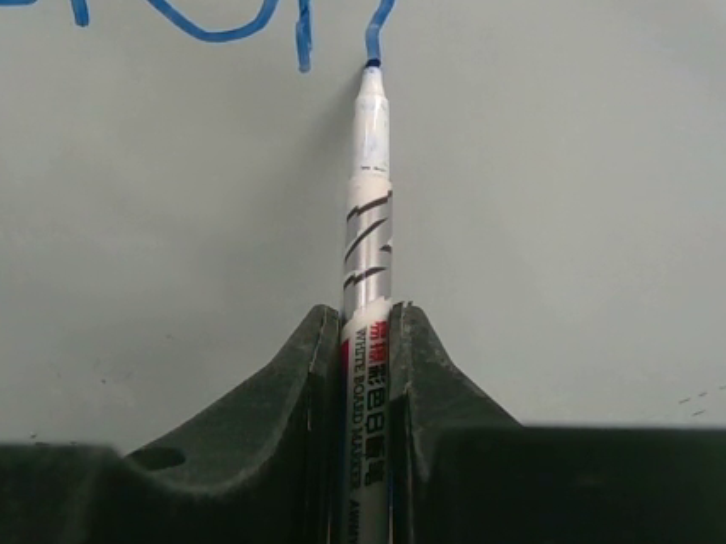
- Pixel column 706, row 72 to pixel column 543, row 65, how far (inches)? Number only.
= 1.7
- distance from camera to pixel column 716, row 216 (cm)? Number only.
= 21.6
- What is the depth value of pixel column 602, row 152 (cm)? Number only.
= 19.5
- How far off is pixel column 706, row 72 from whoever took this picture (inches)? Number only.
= 7.0
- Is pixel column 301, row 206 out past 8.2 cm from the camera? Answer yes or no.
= yes
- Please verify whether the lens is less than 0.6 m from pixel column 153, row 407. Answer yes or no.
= yes
